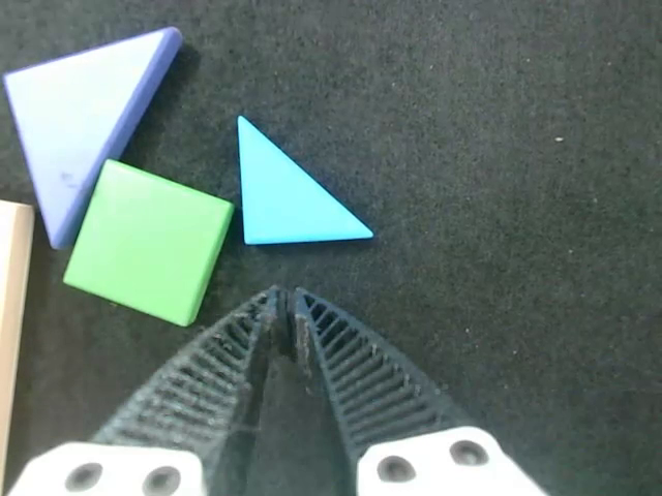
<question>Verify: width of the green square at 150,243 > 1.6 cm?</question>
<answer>yes</answer>
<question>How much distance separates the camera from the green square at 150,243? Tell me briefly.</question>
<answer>13.1 cm, roughly.</answer>
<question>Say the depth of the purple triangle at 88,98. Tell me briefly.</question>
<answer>About 12.9 cm.</answer>
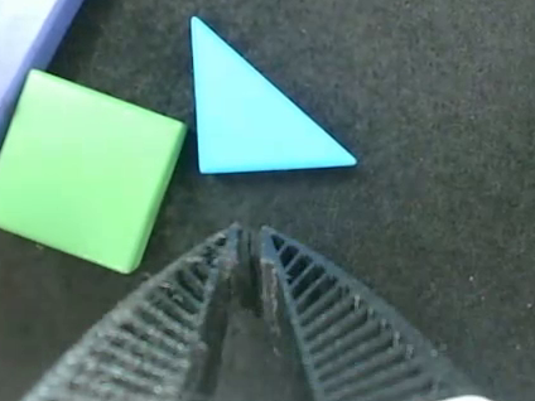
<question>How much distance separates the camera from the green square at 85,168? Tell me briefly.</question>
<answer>13.0 cm, roughly.</answer>
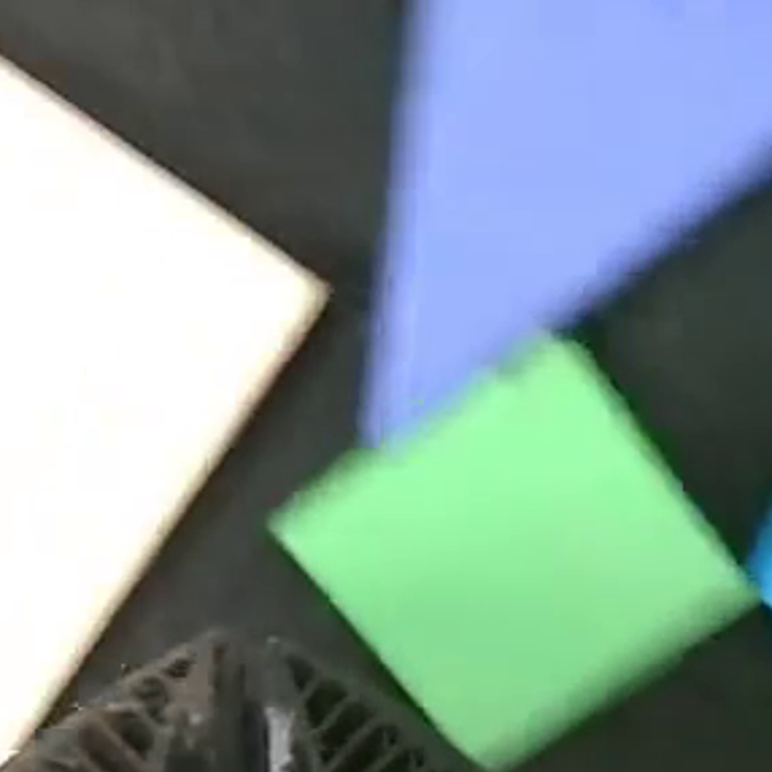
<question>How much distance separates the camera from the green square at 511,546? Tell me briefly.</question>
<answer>13.4 cm, roughly.</answer>
